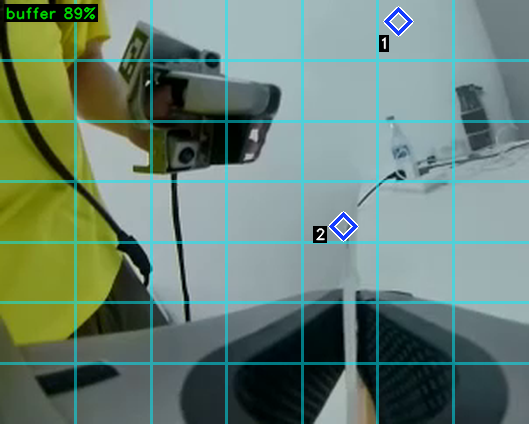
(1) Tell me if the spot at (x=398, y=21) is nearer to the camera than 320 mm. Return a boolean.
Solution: False
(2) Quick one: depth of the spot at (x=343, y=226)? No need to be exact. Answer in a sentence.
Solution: In camera coordinates, the spot at (x=343, y=226) has a depth of 1026 mm.
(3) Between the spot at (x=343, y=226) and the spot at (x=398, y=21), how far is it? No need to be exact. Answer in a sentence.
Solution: Taking depth into account, the spot at (x=398, y=21) and the spot at (x=343, y=226) are 836 mm apart.
